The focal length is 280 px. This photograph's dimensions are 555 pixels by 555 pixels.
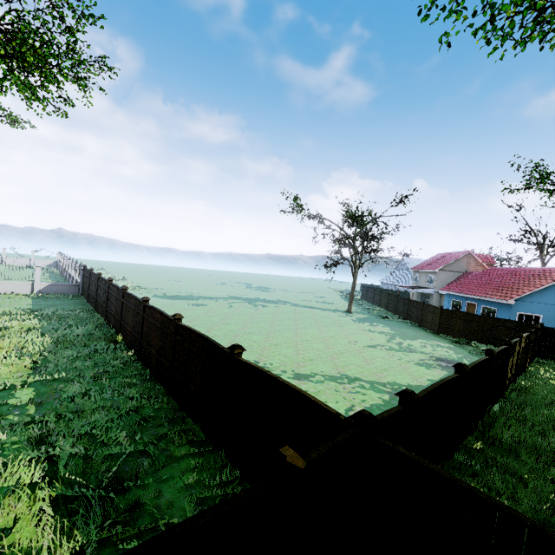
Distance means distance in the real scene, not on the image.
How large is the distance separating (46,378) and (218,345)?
6314 mm

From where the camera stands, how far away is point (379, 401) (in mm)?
10023

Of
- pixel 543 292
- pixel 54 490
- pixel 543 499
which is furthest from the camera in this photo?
pixel 543 292

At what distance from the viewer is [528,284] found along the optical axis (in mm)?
23562

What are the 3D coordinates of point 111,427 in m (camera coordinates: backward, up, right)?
(-6.84, -3.71, -4.10)

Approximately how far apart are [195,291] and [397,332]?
23.9 metres

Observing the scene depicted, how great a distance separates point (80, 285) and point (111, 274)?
23296 millimetres

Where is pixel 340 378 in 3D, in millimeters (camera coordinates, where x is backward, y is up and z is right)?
(-11727, -4269, 2657)

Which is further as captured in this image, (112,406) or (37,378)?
(37,378)

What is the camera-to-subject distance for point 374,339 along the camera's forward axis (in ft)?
64.4

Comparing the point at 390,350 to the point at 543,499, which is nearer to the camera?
the point at 543,499

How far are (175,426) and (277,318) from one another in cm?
1616

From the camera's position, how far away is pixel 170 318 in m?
8.92

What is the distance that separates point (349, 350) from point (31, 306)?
789 inches

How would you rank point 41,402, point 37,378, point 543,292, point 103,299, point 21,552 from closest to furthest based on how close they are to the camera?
point 21,552 → point 41,402 → point 37,378 → point 103,299 → point 543,292

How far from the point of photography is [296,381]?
430 inches

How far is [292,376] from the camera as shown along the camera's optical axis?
1132 centimetres

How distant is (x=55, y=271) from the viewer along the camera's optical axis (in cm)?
3888

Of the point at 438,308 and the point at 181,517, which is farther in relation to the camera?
the point at 438,308

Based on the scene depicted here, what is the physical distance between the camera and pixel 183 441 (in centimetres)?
659

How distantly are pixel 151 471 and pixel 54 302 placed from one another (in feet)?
63.6

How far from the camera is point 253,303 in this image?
30.3 m

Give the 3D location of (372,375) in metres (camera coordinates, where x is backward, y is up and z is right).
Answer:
(-12.58, -4.42, 4.30)
